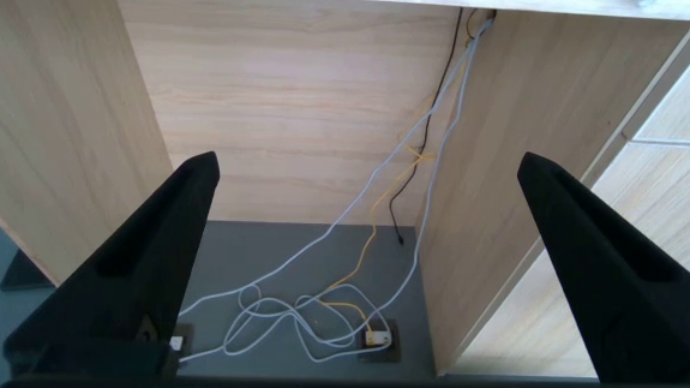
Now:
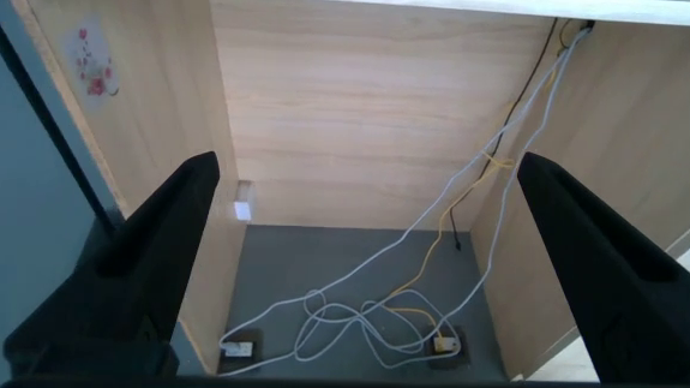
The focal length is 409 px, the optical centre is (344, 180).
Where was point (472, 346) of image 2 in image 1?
[403, 340]
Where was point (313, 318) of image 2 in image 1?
[246, 313]
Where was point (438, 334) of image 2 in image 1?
[368, 328]
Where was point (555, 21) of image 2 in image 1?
[460, 11]
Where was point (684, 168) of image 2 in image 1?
[551, 154]
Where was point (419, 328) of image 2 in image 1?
[352, 322]
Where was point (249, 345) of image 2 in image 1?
[178, 339]
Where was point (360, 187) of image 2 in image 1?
[297, 182]
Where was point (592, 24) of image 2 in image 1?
[494, 14]
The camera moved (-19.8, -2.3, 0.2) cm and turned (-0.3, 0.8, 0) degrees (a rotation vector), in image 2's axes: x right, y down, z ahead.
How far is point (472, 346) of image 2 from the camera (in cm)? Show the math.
Match in image 1: (403, 340)
Lens distortion: small
With the camera's turn undone = (403, 340) rotated by (0.3, -0.8, 0) degrees = (397, 337)
Shift in x = 397 - 472 = -75 px
Pixels from centre = 397 - 344 = 53 px
Depth = (focal length * move right - pixels from centre * move ahead) / shift = (409 * (-19.8) - 53 * 0.2) / (-75) = (-8098.2 - 10.6) / (-75) = -8108.8 / (-75) = 108.1 cm
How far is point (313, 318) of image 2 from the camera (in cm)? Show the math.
Match in image 1: (246, 313)
Lens distortion: small
With the camera's turn undone = (246, 313) rotated by (0.3, -0.8, 0) degrees = (240, 311)
Shift in x = 240 - 313 = -73 px
Pixels from centre = 240 - 344 = -104 px
Depth = (focal length * move right - pixels from centre * move ahead) / shift = (409 * (-19.8) - (-104) * 0.2) / (-73) = (-8098.2 - (-20.8)) / (-73) = -8077.4 / (-73) = 110.6 cm
